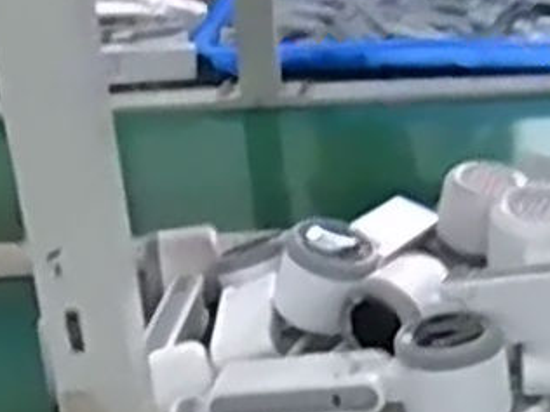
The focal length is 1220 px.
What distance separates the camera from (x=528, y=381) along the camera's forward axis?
2.203ft

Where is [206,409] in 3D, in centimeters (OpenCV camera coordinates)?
(-3.8, 11.4, 68.2)

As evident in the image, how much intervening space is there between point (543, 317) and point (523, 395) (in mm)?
49

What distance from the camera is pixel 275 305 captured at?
2.498ft

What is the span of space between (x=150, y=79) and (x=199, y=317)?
551 millimetres

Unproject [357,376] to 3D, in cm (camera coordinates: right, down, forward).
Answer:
(4.5, 9.3, 66.6)

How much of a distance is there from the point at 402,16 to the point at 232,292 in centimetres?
64.0

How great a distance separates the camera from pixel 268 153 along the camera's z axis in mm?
1282

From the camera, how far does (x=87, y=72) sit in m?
0.554

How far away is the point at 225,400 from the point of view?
68.5 centimetres

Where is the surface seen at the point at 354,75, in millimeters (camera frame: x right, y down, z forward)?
(85, -140, 1303)

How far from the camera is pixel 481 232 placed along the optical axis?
0.779 metres

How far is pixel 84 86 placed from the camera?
1.822ft

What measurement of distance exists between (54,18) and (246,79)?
2.460ft

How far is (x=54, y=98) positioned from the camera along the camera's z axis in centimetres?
55.1

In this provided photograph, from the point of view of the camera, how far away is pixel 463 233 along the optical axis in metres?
0.795

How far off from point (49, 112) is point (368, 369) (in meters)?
0.236
